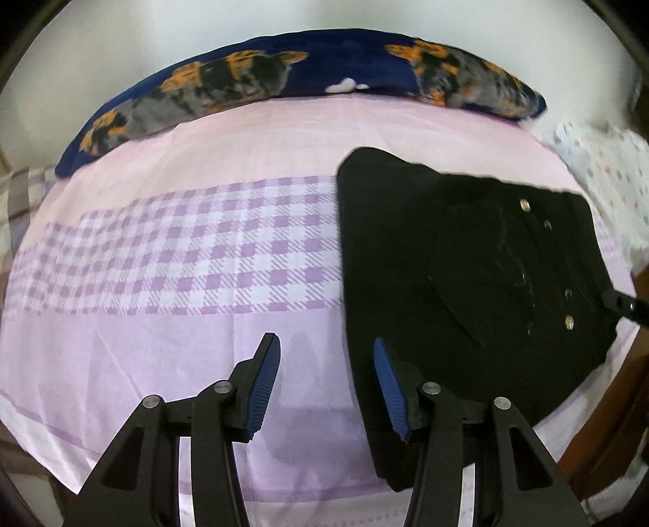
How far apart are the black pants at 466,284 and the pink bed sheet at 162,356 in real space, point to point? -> 21.6 cm
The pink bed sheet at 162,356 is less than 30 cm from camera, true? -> Yes
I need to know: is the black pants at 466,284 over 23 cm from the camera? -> No
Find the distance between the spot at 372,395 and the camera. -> 12.2 cm
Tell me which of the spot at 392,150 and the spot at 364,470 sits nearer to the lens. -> The spot at 364,470
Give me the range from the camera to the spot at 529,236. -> 15.5 cm
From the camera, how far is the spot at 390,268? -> 15.0 cm
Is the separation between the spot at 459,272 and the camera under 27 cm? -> Yes
